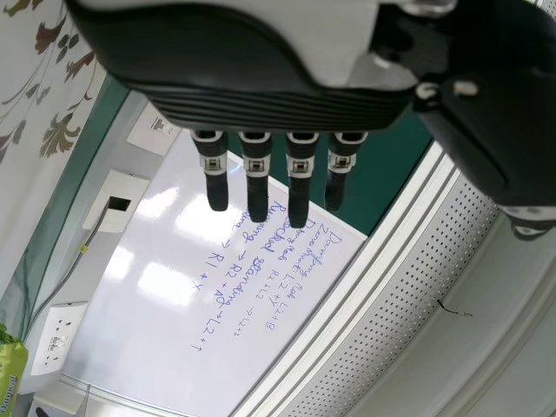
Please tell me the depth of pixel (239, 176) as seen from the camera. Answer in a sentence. The depth is 60.6 centimetres.
